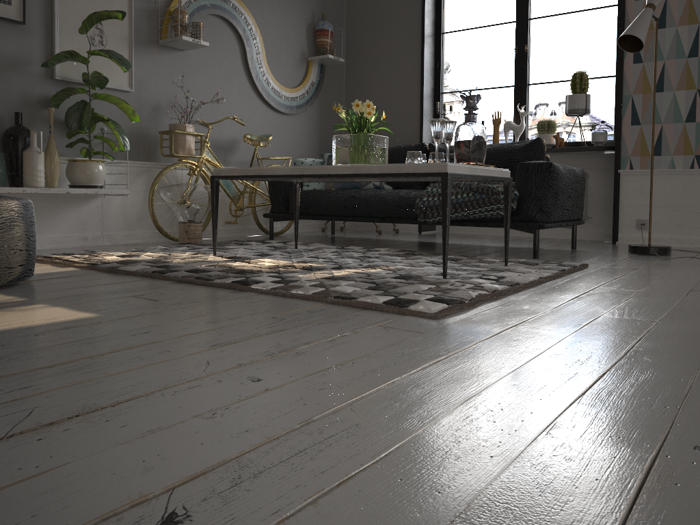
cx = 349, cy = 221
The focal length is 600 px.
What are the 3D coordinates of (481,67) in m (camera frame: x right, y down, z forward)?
(8.32, -9.72, 38.23)

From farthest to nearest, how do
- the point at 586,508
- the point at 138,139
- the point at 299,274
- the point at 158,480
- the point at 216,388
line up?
1. the point at 138,139
2. the point at 299,274
3. the point at 216,388
4. the point at 158,480
5. the point at 586,508

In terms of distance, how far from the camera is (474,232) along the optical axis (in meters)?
5.91

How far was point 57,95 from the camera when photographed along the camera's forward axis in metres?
3.83

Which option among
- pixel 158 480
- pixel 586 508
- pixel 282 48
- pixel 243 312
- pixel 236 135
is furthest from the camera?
pixel 282 48

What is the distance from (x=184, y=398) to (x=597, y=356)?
929 millimetres

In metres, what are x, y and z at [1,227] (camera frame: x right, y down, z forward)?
(-1.27, 0.02, 2.21)

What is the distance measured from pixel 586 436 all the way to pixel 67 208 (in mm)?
3819

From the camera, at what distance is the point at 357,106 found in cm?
310

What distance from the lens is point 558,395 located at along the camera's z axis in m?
1.12

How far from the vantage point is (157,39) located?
4526 millimetres

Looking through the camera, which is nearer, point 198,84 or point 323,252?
point 323,252

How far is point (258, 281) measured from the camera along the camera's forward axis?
2.37m

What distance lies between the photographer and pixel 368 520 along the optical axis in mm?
684

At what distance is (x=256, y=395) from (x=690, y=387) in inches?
33.2

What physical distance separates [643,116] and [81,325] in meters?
4.49

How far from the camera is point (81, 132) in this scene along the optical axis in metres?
3.91

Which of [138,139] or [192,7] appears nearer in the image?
[138,139]

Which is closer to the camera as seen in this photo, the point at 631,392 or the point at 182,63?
the point at 631,392

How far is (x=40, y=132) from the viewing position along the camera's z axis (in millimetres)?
3529

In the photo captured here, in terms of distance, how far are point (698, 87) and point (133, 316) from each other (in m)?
4.45

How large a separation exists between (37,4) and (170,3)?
103 centimetres

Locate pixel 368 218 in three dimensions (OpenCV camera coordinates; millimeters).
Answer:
(128, -19, 4271)
